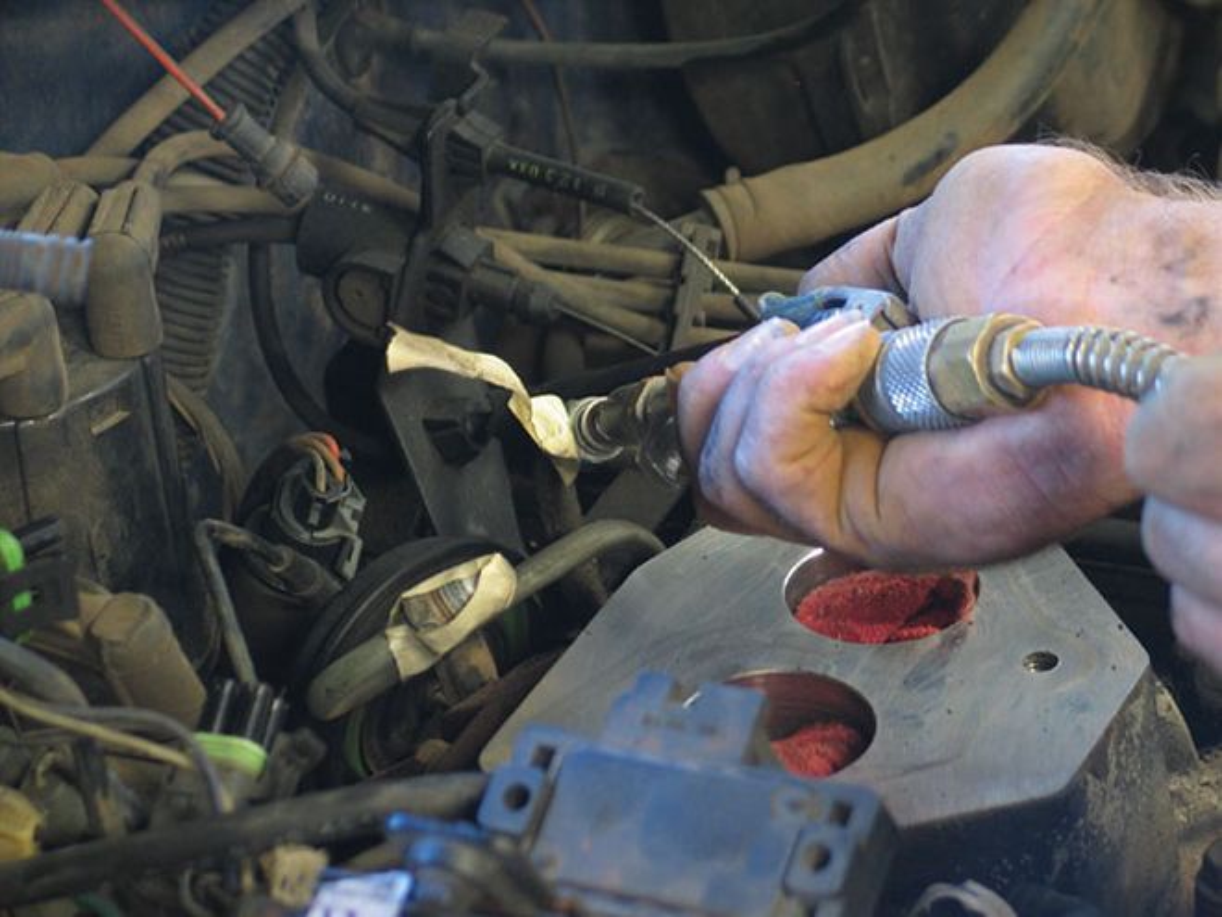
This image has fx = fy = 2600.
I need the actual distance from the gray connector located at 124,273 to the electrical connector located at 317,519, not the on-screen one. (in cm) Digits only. 9.1
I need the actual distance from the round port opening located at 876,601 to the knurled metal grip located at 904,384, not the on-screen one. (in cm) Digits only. 10.4
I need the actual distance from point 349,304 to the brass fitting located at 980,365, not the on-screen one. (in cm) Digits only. 27.1
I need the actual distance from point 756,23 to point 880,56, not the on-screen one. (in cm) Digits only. 5.7
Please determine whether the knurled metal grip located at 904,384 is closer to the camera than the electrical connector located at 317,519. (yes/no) Yes.
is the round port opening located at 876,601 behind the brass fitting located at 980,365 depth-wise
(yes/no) Yes.
